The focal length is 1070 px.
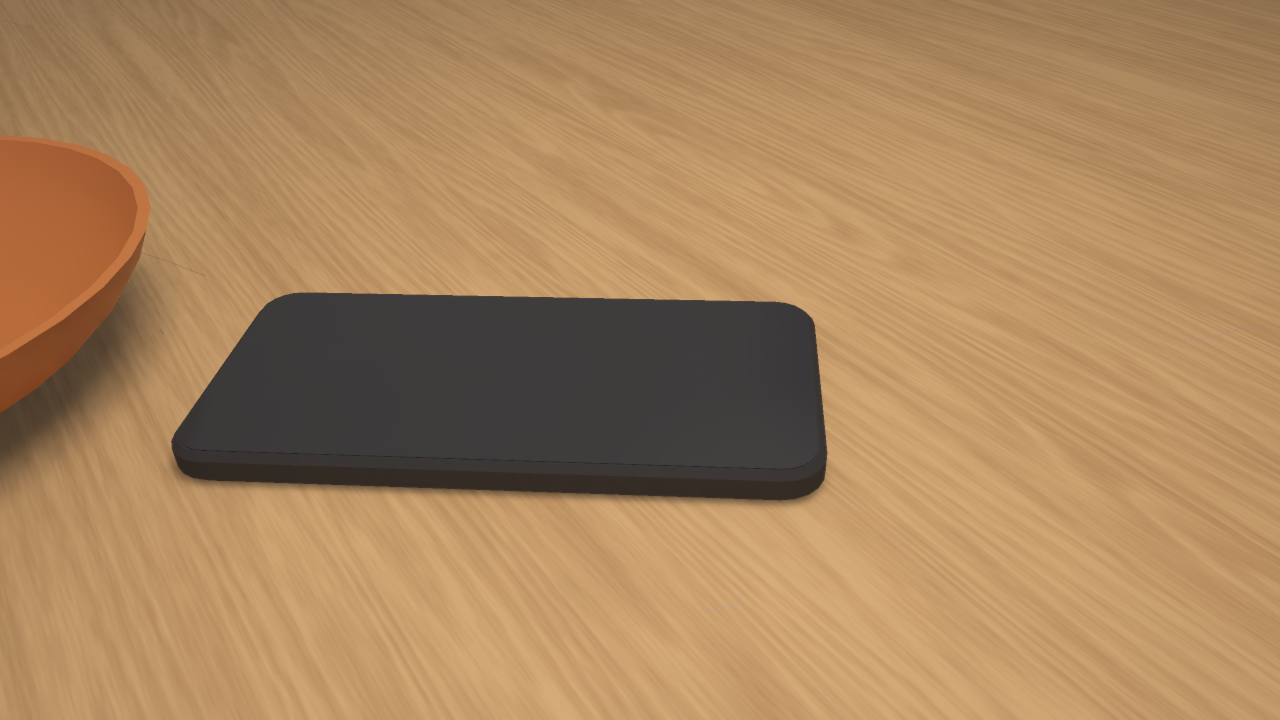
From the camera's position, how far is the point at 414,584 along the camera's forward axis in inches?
8.16

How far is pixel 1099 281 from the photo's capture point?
0.963ft

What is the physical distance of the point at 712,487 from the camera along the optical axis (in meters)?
0.22

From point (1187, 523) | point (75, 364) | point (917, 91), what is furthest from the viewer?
point (917, 91)

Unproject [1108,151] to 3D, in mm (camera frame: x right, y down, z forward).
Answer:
(159, -71, 363)

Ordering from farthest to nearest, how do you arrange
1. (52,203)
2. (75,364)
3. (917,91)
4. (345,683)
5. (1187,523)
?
(917,91)
(52,203)
(75,364)
(1187,523)
(345,683)

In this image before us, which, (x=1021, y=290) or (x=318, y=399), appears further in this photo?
(x=1021, y=290)

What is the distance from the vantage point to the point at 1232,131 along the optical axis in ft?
1.23

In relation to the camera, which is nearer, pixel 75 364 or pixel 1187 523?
pixel 1187 523

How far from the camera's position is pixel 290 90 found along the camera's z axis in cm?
43.2

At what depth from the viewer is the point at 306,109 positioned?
414mm

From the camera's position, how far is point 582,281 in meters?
0.30

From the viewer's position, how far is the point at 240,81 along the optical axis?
44.2 cm

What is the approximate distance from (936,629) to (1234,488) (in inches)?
3.12

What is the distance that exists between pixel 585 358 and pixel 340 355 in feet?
0.20

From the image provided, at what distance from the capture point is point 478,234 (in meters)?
0.33

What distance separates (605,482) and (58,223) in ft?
0.61

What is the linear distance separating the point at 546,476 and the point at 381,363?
2.27 inches

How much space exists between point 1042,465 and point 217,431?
0.591ft

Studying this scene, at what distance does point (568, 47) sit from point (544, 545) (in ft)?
1.00

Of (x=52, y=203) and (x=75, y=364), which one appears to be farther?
(x=52, y=203)

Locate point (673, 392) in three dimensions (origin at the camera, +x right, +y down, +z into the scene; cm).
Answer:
(0.8, 0.7, 24.3)

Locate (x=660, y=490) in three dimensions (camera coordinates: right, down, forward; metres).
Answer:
(0.004, 0.027, 0.223)
